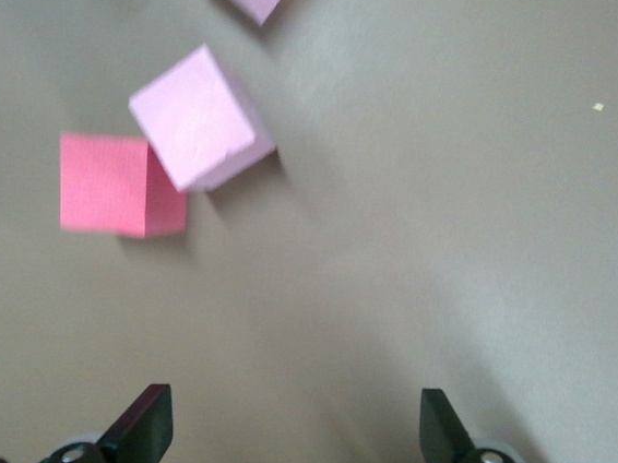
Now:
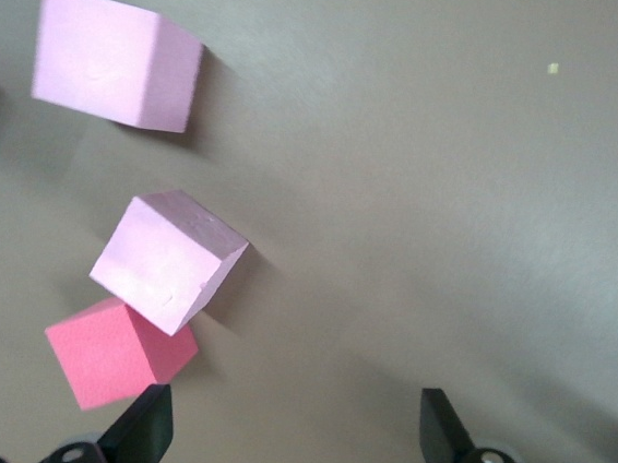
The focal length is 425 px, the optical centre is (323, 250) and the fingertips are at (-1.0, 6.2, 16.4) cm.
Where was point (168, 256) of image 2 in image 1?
[209, 114]
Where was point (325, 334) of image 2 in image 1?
[308, 258]
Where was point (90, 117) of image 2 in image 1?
out of view
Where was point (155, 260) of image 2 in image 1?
[196, 113]
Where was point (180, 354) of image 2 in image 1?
[171, 218]
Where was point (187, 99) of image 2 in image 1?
out of view
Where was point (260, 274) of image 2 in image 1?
[273, 181]
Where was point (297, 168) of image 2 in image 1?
[348, 99]
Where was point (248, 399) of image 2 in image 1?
[210, 290]
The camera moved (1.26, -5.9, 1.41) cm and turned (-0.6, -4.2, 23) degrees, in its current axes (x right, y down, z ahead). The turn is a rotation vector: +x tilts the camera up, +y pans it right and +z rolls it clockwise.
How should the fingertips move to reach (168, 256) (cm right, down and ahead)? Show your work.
In image 1: (209, 114)
Lens distortion: small
Without the rotation = (209, 114) rotated by (0.6, 4.2, -23) degrees = (197, 160)
Shift in y = 160 - 256 = -96 px
Pixels from centre = 160 - 250 = -90 px
Depth = (focal length × move down - pixels from centre × move ahead) / shift = (425 × (-5.9) - (-90) × 1.41) / (-96) = (-2507.5 - (-126.9)) / (-96) = -2380.6 / (-96) = 24.8 cm
Right of the camera = (x - centre x) × depth / focal length = (168 - 323) × 24.8 / 425 = -9.0 cm
Down from the camera = (y - centre y) × depth / focal length = (256 - 250) × 24.8 / 425 = 0.4 cm
Offset = (right, down, depth) - fingertips = (-9.0, 0.4, 24.8) - (-1.0, 6.2, 16.4) = (-8.0, -5.8, 8.4) cm
Between the fingers? no
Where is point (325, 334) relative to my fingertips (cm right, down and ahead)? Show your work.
In image 1: (308, 258)
Lens distortion: small
Without the rotation = (308, 258) rotated by (0.6, 4.2, -23) degrees = (342, 253)
Shift in y = 253 - 334 = -81 px
Pixels from centre = 253 - 250 = 3 px
Depth = (focal length × move down - pixels from centre × move ahead) / shift = (425 × (-5.9) - 3 × 1.41) / (-81) = (-2507.5 - 4.23) / (-81) = -2511.73 / (-81) = 31.0 cm
Right of the camera = (x - centre x) × depth / focal length = (325 - 323) × 31.0 / 425 = 0.1 cm
Down from the camera = (y - centre y) × depth / focal length = (334 - 250) × 31.0 / 425 = 6.1 cm
Offset = (right, down, depth) - fingertips = (0.1, 6.1, 31.0) - (-1.0, 6.2, 16.4) = (1.1, -0.1, 14.6) cm
Between the fingers? no
